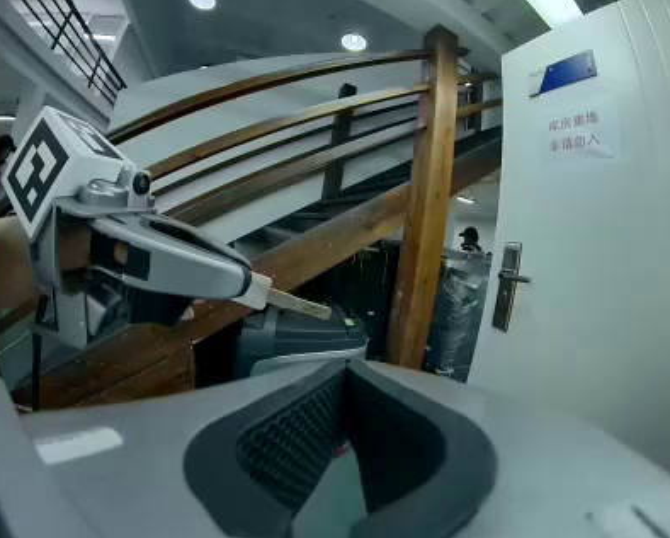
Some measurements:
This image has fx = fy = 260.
Based on this photo, what's the distance between the door handle at pixel (x=507, y=285) and the point at (x=167, y=297)? No need to be exact. Write numbers in words. four feet
What's the as-the-crow-flies distance from the point at (x=238, y=114) to the point at (x=332, y=43)? No need to be exact. Write numbers in words. four feet
What depth does the camera see the point at (x=431, y=193) at? No need to be exact. Write numbers in words. four feet
closest to cam between the point at (x=167, y=297) and the door handle at pixel (x=507, y=285)? the point at (x=167, y=297)
depth from camera for the point at (x=361, y=234)
No need to be exact. Write numbers in words. four feet
How far off is the point at (x=238, y=114) from whoever took this picture? No need to be exact. Write numbers in words. seven feet
